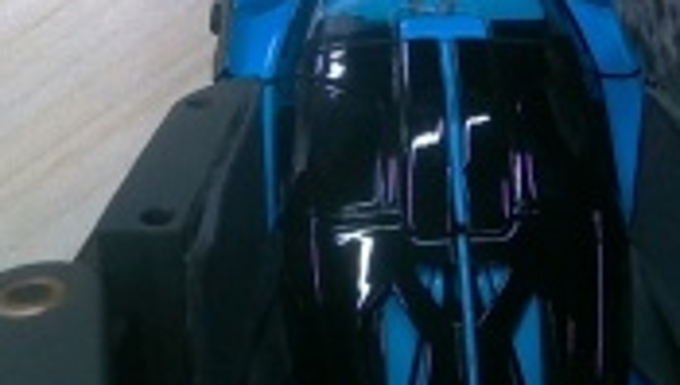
depth to the point at column 223, row 293 (cm):
7.9
depth reading for the point at column 258, row 176 (cm):
9.2
the point at column 305, row 99 z-depth (cm):
9.6
camera-to-point at column 413, row 204 distance (cm):
8.6
the point at column 472, row 138 to the point at column 145, row 324 dist (cm):
3.7
the point at column 305, row 99 distance from the point at column 413, row 204 (cm):
1.9
camera depth of the point at column 262, row 145 (cm):
9.5
measured depth of the point at column 145, row 324 (cm):
7.3
